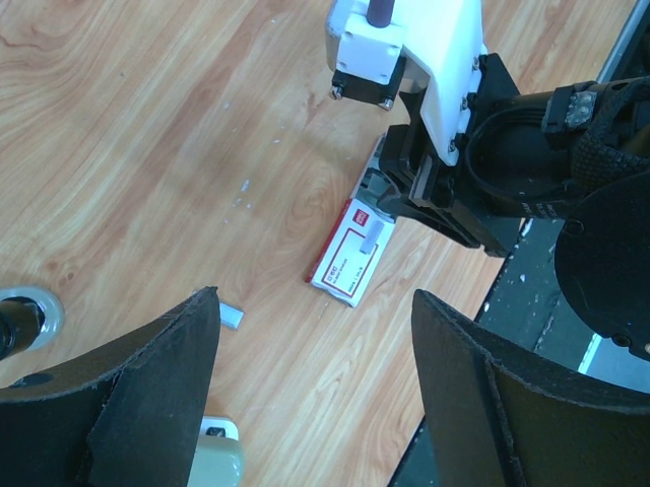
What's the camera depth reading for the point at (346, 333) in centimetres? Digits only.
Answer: 31.9
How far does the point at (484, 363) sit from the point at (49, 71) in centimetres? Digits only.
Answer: 28.4
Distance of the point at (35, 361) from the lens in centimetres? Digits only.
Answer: 25.1
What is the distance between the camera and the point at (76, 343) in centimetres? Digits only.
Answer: 25.8
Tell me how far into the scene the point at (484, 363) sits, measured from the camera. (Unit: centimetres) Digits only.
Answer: 8.7
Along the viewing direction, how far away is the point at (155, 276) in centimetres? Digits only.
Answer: 27.4
